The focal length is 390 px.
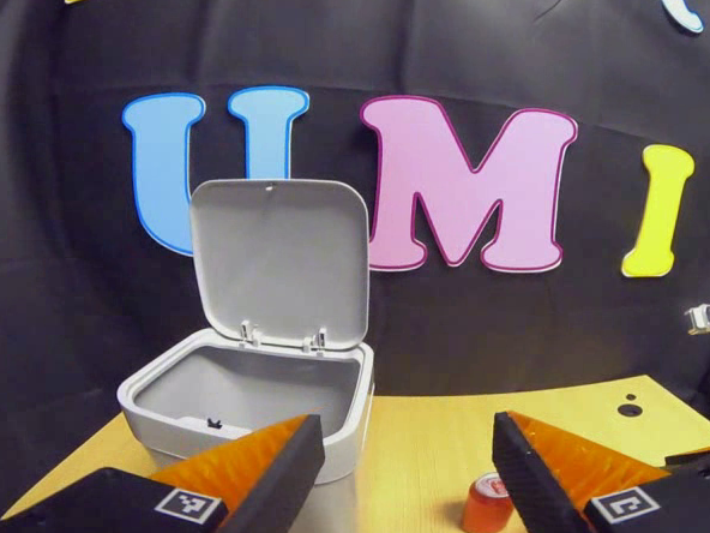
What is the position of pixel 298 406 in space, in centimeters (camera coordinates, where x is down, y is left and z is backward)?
(20.1, 7.7, -45.6)

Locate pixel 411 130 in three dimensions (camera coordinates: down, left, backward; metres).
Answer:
(-0.235, -0.082, -0.543)

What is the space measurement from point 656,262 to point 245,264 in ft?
2.44

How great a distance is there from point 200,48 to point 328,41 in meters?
0.22

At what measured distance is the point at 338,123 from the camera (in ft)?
1.80

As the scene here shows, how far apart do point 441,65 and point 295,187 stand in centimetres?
36.4

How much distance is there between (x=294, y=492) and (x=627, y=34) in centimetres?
84.2

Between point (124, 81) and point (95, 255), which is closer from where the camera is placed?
point (124, 81)

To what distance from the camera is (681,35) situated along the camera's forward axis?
16.51 inches

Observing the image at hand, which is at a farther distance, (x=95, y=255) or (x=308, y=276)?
(x=95, y=255)

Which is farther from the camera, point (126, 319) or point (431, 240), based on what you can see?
point (126, 319)

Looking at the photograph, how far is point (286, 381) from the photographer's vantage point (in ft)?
1.45

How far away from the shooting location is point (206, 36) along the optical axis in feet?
1.62

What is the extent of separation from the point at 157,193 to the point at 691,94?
3.407 ft

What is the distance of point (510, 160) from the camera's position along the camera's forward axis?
547 mm

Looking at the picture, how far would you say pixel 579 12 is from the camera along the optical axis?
0.45m

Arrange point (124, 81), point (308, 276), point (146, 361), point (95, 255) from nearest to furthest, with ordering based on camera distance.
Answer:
point (308, 276)
point (124, 81)
point (95, 255)
point (146, 361)

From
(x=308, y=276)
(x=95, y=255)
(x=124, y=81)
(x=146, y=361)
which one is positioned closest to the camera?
(x=308, y=276)

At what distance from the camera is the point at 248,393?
455 mm

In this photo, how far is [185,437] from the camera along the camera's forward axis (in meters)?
0.23

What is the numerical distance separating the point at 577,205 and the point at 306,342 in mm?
508

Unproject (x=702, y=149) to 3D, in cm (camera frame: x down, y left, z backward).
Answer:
(-26.1, -69.4, -50.0)

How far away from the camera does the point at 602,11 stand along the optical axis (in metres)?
0.44
